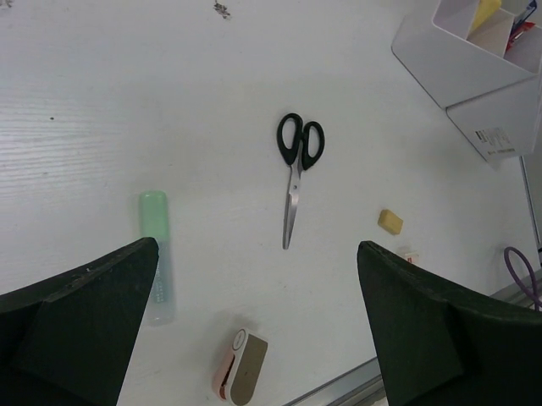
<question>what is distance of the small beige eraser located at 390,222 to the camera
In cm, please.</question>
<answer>Around 44.3 cm.</answer>
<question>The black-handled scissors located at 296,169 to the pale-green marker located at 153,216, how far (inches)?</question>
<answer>I'd say 6.7 in.</answer>
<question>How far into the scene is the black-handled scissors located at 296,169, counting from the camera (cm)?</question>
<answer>Roughly 38.4 cm from the viewpoint.</answer>
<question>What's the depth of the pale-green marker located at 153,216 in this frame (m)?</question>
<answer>About 0.290 m from the camera.</answer>
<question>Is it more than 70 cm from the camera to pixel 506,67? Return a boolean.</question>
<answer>false</answer>
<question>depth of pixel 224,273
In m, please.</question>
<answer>Roughly 0.332 m from the viewpoint.</answer>
